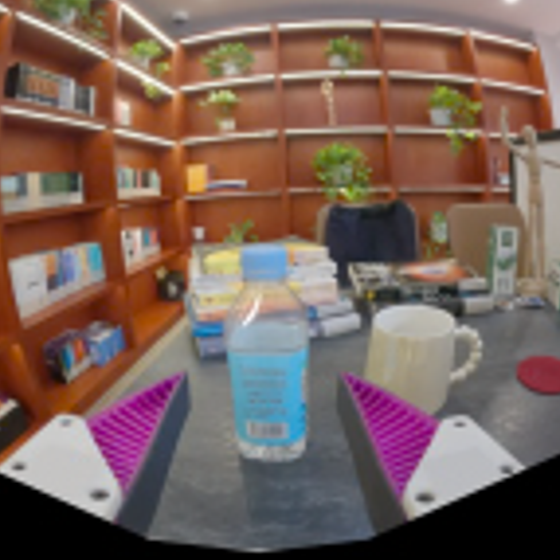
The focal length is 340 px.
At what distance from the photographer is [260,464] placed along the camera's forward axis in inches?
9.53

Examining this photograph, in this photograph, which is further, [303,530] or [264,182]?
[264,182]

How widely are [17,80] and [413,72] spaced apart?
8.226ft

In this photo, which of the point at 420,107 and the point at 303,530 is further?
the point at 420,107

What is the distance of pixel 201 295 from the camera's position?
18.51 inches

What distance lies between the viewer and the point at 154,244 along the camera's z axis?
2446 mm

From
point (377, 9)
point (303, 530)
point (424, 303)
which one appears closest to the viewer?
point (303, 530)

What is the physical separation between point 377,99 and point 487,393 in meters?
2.482

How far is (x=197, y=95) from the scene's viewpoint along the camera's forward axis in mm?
2441

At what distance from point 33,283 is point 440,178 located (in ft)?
8.811

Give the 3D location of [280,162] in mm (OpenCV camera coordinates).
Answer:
(6, -838, 2355)

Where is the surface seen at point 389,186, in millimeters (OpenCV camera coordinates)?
(792, -653, 2294)

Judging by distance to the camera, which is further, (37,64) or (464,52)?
(464,52)

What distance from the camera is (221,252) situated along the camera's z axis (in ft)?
1.733

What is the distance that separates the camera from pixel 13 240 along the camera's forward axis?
121.3 cm

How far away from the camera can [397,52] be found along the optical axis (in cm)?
210.3

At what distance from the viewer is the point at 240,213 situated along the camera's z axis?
2650mm

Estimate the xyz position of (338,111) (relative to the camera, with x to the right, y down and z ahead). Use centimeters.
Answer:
(45.4, -123.7, 230.2)

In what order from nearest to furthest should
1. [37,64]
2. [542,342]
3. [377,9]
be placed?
[542,342] → [37,64] → [377,9]

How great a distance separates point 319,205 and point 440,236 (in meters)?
0.946

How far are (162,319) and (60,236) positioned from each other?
928 millimetres

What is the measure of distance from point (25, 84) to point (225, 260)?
1410mm

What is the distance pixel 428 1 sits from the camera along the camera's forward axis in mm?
1677
